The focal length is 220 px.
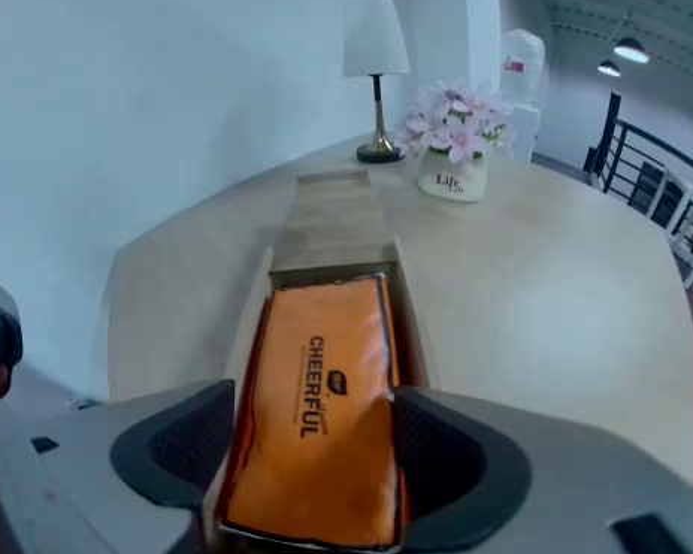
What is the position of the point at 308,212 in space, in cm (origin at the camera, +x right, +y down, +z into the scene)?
(-4.3, -7.3, 24.8)

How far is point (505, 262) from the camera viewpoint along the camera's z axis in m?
0.266

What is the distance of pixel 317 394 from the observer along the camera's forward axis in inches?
4.04

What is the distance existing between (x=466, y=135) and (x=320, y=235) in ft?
0.808

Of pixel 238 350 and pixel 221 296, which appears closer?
pixel 238 350

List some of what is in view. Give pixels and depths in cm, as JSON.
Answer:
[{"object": "orange tissue pack", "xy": [323, 377], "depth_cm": 10.9}]

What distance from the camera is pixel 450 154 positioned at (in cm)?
27.5

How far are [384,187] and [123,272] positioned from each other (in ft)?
1.890

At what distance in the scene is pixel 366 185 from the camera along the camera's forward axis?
28.9 centimetres

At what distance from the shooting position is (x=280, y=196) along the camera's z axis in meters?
0.466

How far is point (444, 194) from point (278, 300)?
0.354 metres

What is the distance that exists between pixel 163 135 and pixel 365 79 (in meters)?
0.691

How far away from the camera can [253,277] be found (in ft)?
0.941

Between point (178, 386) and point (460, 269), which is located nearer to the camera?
point (178, 386)

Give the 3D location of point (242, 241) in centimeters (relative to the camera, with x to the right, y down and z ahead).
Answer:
(-17.6, -6.2, 35.5)

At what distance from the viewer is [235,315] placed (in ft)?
0.794

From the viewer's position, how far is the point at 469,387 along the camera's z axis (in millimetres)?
170
